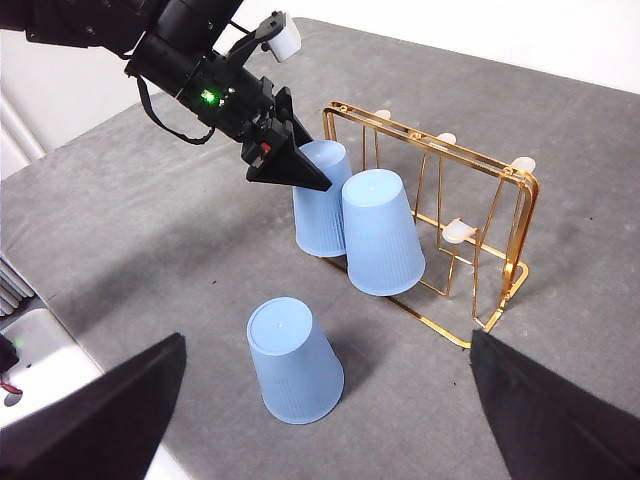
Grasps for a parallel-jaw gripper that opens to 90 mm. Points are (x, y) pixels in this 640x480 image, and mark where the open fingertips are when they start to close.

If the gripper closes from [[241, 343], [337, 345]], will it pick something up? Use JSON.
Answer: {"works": true}

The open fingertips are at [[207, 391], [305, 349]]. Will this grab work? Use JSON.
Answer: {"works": false, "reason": "finger_hits_object"}

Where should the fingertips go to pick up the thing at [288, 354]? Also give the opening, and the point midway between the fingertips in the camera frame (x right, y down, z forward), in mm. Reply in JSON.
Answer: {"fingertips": [[244, 373], [334, 332]], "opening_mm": 83, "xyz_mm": [-32, 97, 384]}

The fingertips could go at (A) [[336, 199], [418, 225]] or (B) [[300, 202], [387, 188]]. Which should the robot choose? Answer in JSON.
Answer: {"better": "A", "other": "slips"}

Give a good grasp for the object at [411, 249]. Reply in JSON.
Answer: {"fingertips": [[333, 224], [421, 215]]}

